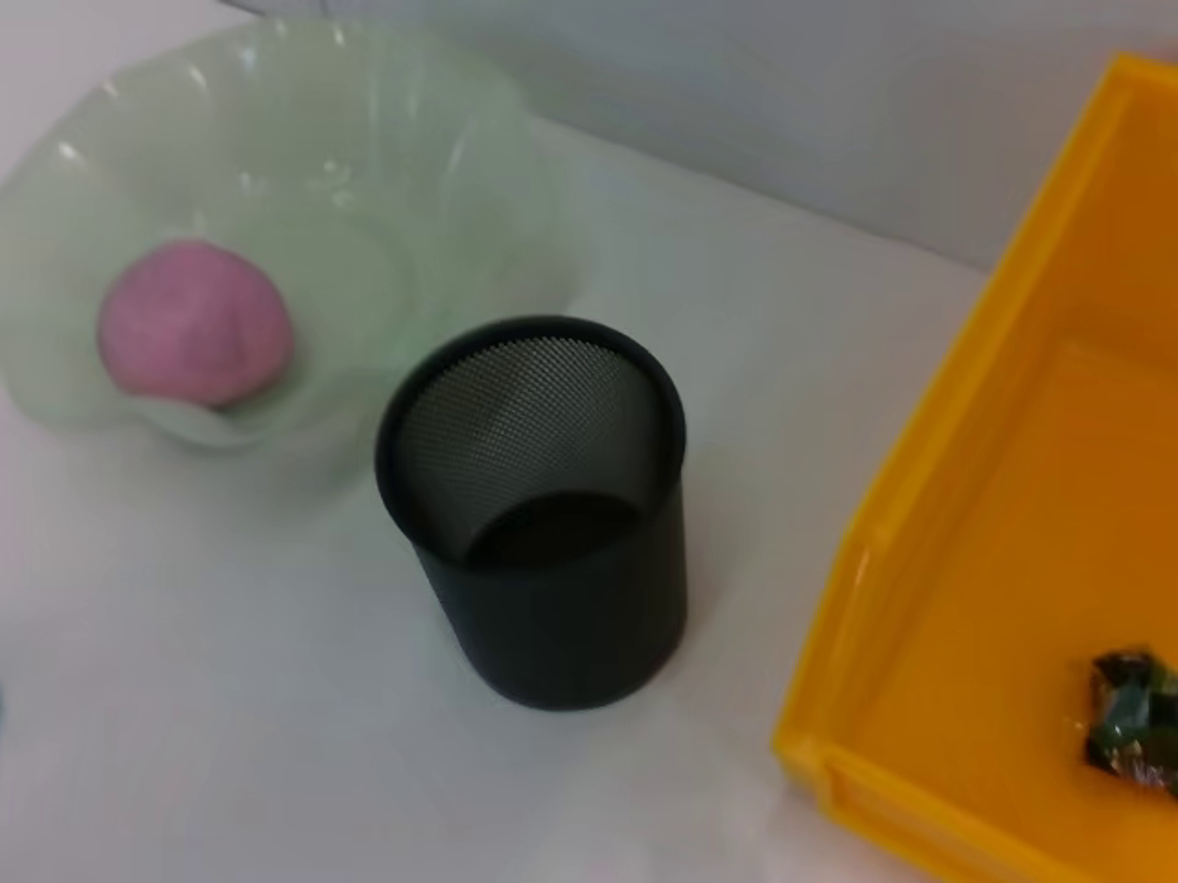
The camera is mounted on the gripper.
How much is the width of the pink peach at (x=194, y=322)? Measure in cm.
6 centimeters.
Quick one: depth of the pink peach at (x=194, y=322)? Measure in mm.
390 millimeters.
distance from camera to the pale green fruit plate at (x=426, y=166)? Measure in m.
0.47 meters.
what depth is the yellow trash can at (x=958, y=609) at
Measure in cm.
36 centimeters.
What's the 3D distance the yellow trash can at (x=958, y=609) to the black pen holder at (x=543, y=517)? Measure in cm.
14 centimeters.
